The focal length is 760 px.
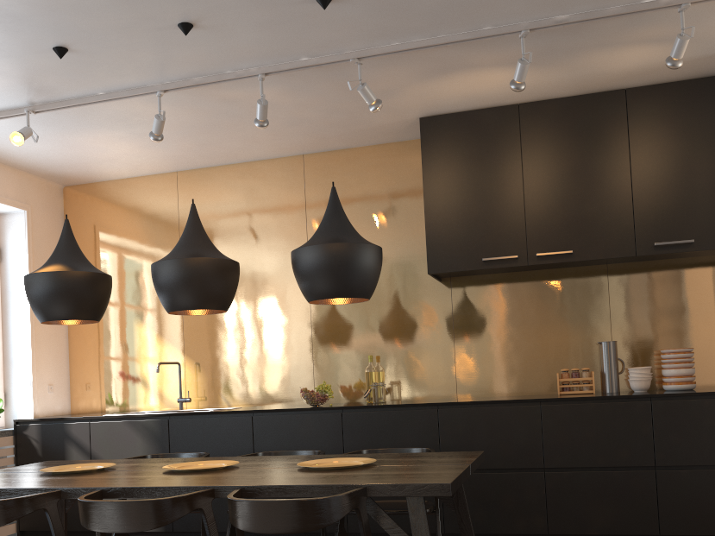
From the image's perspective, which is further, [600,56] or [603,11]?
[600,56]

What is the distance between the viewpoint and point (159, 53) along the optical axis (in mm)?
4076

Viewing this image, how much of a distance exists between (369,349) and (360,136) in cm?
154

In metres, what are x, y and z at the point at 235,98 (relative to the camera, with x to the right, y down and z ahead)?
(-0.74, -1.01, 4.75)

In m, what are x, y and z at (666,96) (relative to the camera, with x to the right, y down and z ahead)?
(1.89, -1.04, 4.82)

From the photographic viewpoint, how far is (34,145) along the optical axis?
5.41 metres

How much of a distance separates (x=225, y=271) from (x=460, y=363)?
2426mm

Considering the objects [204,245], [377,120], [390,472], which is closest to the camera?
[390,472]

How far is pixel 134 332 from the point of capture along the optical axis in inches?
242

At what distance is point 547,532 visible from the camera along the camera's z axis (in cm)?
444

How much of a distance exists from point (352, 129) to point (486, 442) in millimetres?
2331

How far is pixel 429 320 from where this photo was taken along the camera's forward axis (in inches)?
217

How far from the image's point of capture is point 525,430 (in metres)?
4.55

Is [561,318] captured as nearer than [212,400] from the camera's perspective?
Yes

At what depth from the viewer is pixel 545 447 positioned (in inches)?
178

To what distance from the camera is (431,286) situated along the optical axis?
554cm

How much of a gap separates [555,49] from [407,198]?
1.70 meters

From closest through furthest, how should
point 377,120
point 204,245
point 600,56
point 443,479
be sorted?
point 443,479
point 204,245
point 600,56
point 377,120

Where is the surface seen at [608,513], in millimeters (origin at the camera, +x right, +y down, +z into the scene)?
(1479, 1437, 4365)

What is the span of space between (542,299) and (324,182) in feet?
6.06

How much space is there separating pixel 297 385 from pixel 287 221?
49.4 inches

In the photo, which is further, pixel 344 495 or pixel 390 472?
pixel 390 472

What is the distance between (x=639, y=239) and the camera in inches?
187
